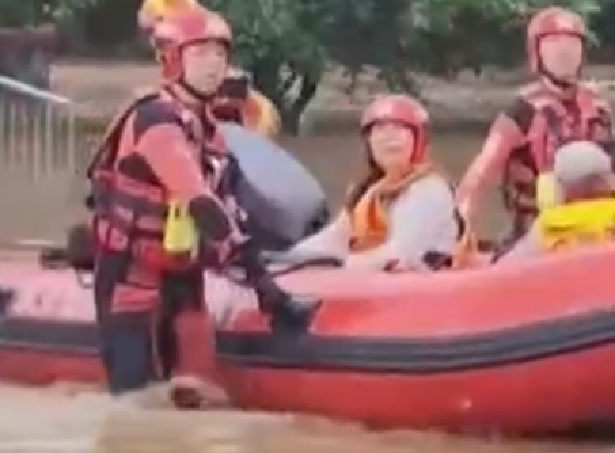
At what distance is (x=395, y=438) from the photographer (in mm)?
10447

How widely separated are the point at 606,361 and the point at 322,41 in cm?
1716

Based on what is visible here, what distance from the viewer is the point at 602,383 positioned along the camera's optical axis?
1012cm

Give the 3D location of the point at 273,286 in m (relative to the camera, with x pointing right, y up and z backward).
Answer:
(-0.11, -0.19, -10.90)

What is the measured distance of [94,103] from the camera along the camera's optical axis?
95.5 feet

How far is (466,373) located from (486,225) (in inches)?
319

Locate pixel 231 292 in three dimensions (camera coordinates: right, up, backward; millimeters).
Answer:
(-248, -215, -11185)

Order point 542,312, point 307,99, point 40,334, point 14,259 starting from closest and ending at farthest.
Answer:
point 542,312 < point 40,334 < point 14,259 < point 307,99

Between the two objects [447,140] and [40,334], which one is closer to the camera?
[40,334]

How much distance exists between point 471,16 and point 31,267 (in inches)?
610

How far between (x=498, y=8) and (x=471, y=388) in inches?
680

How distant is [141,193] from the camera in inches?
427

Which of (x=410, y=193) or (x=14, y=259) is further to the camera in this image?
(x=14, y=259)

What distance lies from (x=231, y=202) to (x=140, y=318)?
0.49m

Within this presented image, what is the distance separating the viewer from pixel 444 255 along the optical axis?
1116cm

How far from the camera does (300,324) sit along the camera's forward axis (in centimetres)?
1084

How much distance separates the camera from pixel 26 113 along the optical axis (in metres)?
23.8

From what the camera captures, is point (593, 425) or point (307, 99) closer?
point (593, 425)

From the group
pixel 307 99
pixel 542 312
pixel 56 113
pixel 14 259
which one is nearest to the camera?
pixel 542 312

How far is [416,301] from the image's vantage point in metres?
10.5

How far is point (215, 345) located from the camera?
11062 millimetres

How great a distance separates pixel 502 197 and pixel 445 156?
13.5 m

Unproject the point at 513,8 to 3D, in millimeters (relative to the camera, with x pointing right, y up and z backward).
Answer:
(1660, 1753, -27565)
